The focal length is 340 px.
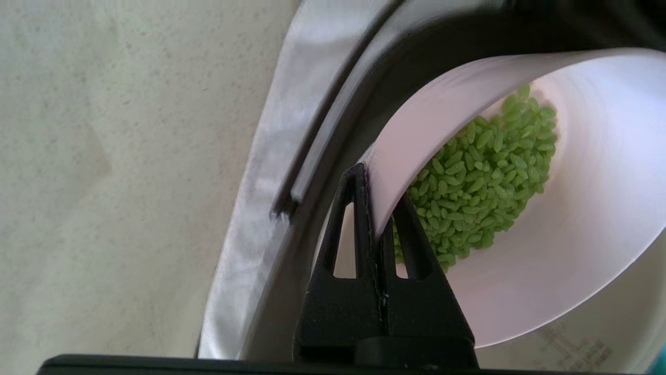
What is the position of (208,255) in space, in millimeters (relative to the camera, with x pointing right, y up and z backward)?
(-127, -63, -340)

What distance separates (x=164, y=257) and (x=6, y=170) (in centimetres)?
15.1

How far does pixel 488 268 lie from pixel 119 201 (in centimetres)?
31.8

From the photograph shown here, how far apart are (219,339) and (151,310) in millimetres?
74

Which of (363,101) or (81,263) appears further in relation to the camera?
(81,263)

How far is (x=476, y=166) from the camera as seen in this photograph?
159 millimetres

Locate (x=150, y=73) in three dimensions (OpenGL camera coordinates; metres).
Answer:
(-0.168, 0.108, -0.307)

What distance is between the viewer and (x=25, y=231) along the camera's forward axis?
306mm

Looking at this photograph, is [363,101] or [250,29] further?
[250,29]

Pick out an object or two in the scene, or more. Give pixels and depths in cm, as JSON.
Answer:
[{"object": "bowl wall", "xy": [588, 207], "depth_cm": 15.7}]

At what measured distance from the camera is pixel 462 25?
177mm

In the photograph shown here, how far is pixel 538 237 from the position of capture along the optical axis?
0.555 feet

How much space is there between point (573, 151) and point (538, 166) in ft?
0.053

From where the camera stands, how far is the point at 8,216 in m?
0.302

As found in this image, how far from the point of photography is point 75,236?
12.41 inches

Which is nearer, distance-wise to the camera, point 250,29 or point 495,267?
point 495,267

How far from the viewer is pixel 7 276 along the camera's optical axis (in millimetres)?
309

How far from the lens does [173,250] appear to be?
33.4 cm
